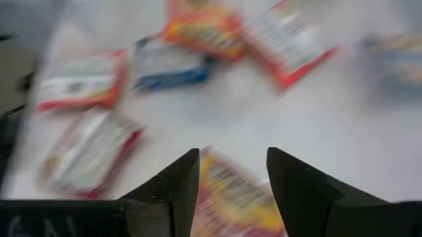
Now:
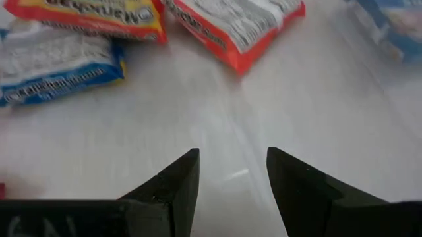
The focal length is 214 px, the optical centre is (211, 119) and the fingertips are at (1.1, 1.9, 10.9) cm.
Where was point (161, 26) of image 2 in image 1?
[237, 51]
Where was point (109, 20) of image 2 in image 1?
[209, 45]
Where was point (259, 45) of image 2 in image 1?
[300, 70]
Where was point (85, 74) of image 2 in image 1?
[184, 75]
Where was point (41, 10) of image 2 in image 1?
[177, 37]
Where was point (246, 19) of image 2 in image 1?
[295, 53]
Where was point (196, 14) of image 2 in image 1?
[262, 46]
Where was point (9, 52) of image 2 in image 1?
[145, 56]
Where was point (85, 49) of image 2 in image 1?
[188, 60]
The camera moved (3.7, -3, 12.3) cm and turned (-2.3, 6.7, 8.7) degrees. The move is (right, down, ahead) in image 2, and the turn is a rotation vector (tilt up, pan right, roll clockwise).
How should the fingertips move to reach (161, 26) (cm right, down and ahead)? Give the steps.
Same point in image 1: (237, 51)
Lens distortion: small
Corrected for the turn = (237, 51) rotated by (2.3, -6.7, -8.7) degrees = (201, 40)
Shift in x = 201 - 161 = 40 px
Pixels from centre = 201 - 211 = -10 px
Depth = (focal length * move right - pixels from centre * move ahead) / shift = (214 * 3.7 - (-10) * 12.3) / 40 = (791.8 - (-123)) / 40 = 914.8 / 40 = 22.9 cm
Right of the camera ~ -5.4 cm
Down from the camera ~ -10.1 cm
Offset = (right, down, depth) - fingertips = (-5.4, -10.1, 22.9) - (1.1, 1.9, 10.9) = (-6.5, -12.0, 12.0) cm
Would closing now pinch that exact spot? no
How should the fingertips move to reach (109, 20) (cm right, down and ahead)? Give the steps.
Same point in image 1: (209, 45)
Lens distortion: small
Corrected for the turn = (209, 45) rotated by (2.3, -6.7, -8.7) degrees = (172, 37)
Shift in x = 172 - 109 = 63 px
Pixels from centre = 172 - 211 = -39 px
Depth = (focal length * move right - pixels from centre * move ahead) / shift = (214 * 3.7 - (-39) * 12.3) / 63 = (791.8 - (-479.7)) / 63 = 1271.5 / 63 = 20.2 cm
Right of the camera ~ -9.8 cm
Down from the camera ~ -9.5 cm
Offset = (right, down, depth) - fingertips = (-9.8, -9.5, 20.2) - (1.1, 1.9, 10.9) = (-10.9, -11.4, 9.3) cm
Would closing now pinch that exact spot? no
